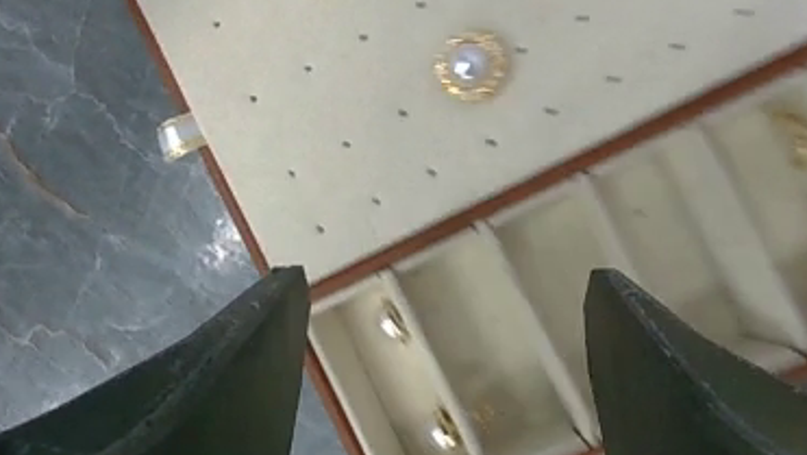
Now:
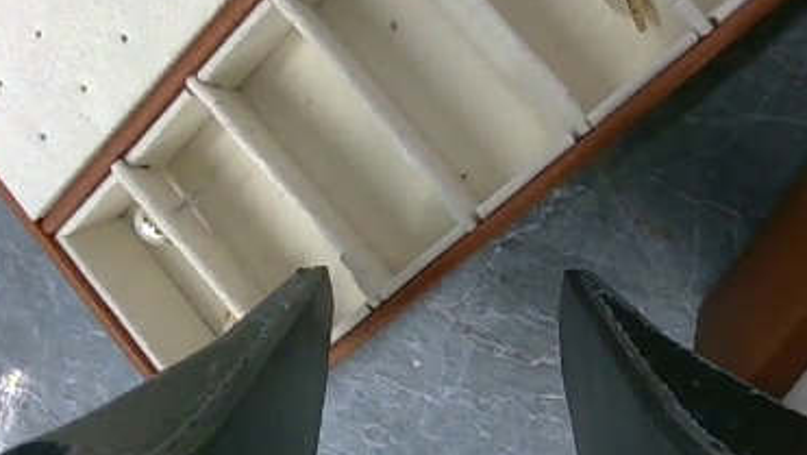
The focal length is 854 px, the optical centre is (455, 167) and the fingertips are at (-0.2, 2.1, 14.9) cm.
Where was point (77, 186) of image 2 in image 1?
[339, 277]
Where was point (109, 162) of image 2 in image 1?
[379, 266]
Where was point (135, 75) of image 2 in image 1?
[431, 204]
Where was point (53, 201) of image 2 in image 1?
[310, 283]
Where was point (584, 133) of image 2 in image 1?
out of view
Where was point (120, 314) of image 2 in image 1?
[338, 391]
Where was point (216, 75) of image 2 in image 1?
[505, 224]
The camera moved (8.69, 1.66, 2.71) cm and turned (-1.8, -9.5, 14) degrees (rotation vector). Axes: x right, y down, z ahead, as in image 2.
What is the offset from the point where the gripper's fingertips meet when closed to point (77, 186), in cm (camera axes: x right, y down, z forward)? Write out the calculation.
Match in image 1: (339, 277)
Lens distortion: small
Corrected for the turn = (339, 277) rotated by (1.8, 9.5, -14) degrees = (507, 257)
Shift in x = 507 - 77 = 430 px
Pixels from centre = 507 - 455 = 52 px
Depth = (focal length · move right - pixels from centre · move ahead) / shift = (854 · 8.69 - 52 · 2.71) / 430 = (7421.26 - 140.92) / 430 = 7280.34 / 430 = 16.9 cm
Right of the camera = (x - centre x) · depth / focal length = (77 - 455) · 16.9 / 854 = -7.5 cm
Down from the camera = (y - centre y) · depth / focal length = (186 - 167) · 16.9 / 854 = 0.4 cm
Offset = (right, down, depth) - fingertips = (-7.5, 0.4, 16.9) - (-0.2, 2.1, 14.9) = (-7.3, -1.7, 2.0) cm
Between the fingers? no
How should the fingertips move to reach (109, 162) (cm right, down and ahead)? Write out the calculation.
Match in image 1: (379, 266)
Lens distortion: small
Corrected for the turn = (379, 266) rotated by (1.8, 9.5, -14) degrees = (542, 237)
Shift in x = 542 - 109 = 433 px
Pixels from centre = 542 - 455 = 87 px
Depth = (focal length · move right - pixels from centre · move ahead) / shift = (854 · 8.69 - 87 · 2.71) / 433 = (7421.26 - 235.77) / 433 = 7185.49 / 433 = 16.6 cm
Right of the camera = (x - centre x) · depth / focal length = (109 - 455) · 16.6 / 854 = -6.7 cm
Down from the camera = (y - centre y) · depth / focal length = (162 - 167) · 16.6 / 854 = -0.1 cm
Offset = (right, down, depth) - fingertips = (-6.7, -0.1, 16.6) - (-0.2, 2.1, 14.9) = (-6.5, -2.2, 1.7) cm
Between the fingers? no
